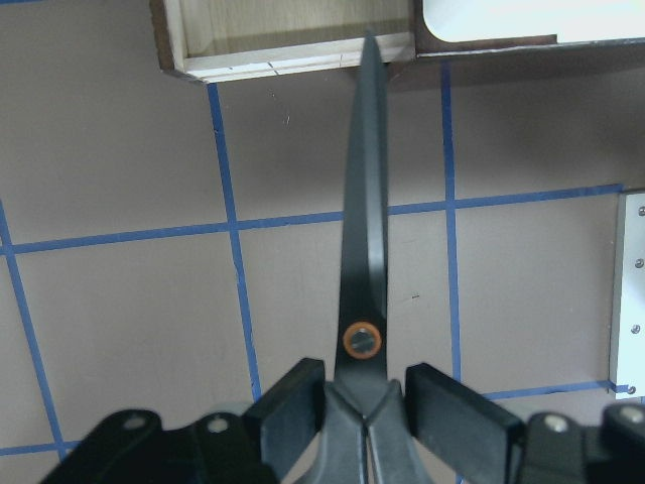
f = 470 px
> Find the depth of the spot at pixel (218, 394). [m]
The spot at pixel (218, 394) sits about 0.533 metres away.
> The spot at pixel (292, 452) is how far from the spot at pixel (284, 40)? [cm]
approx 32.7 centimetres
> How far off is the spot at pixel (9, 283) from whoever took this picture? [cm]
Around 49.7 centimetres.
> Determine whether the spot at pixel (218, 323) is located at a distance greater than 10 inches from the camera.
Yes
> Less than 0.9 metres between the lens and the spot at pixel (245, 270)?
Yes
